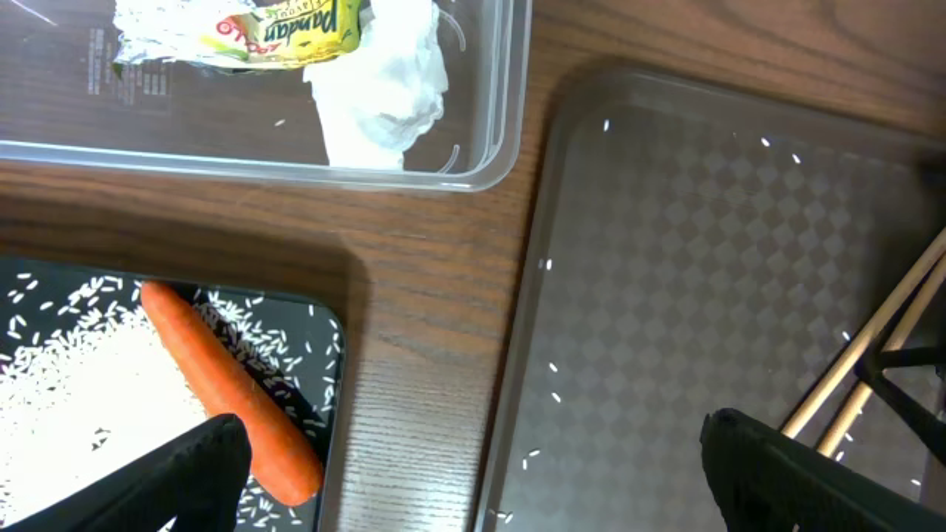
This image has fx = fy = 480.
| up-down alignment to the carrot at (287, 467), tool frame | 12.9 centimeters down. |
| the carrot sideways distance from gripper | 9.7 centimeters left. |
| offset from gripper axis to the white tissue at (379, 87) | 5.0 centimeters left, 4.6 centimeters up. |
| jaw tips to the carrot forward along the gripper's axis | 10.4 centimeters. |
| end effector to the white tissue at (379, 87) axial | 19.2 centimeters. |
